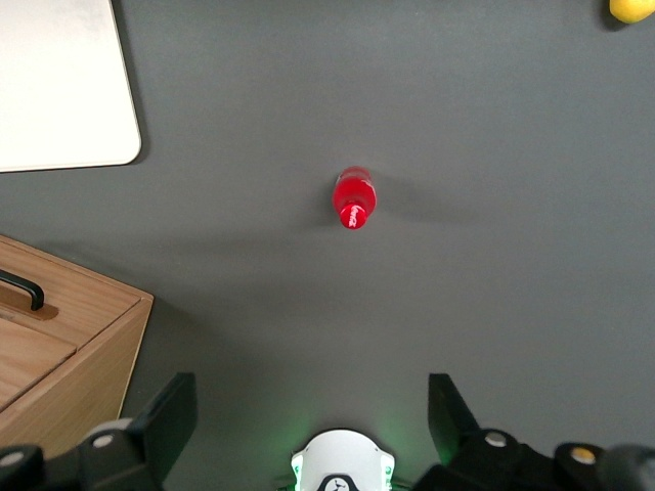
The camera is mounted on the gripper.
Q: From where this photo was taken, how far away is the cream tray at pixel [61, 92]? Tell me briefly.
A: Around 55.2 cm.
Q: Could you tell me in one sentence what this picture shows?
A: A small red bottle-like object sits on a plain grey surface, with a wooden cabinet and a pale flat board to the left, part of a yellow object in the top right corner, and black gripper parts and a white rounded device along the bottom.
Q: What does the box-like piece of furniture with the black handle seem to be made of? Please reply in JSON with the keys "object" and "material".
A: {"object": "box-like piece of furniture with a black handle", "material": "wood"}
